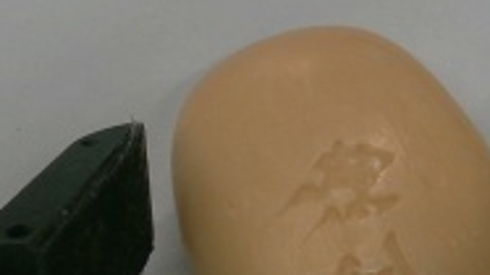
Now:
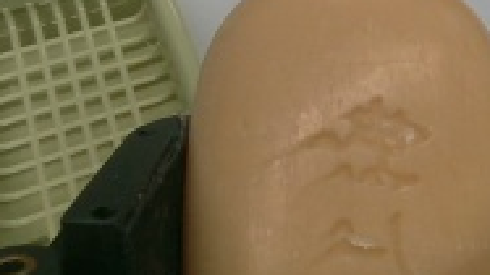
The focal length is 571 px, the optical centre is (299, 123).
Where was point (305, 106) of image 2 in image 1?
moved
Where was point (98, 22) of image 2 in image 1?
out of view
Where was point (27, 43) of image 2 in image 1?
out of view
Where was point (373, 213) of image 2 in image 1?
moved
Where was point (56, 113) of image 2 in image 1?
out of view
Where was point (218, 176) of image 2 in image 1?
moved
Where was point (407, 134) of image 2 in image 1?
moved
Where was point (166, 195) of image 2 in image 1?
on the gripper
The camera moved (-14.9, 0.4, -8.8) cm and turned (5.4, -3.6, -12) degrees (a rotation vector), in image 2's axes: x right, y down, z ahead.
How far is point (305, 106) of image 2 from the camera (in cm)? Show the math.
Match in image 1: it moved, so can't triangulate
Depth ≈ 8.2 cm
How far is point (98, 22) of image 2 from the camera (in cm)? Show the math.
Match in image 1: out of view, so can't triangulate
Depth ≈ 22.6 cm
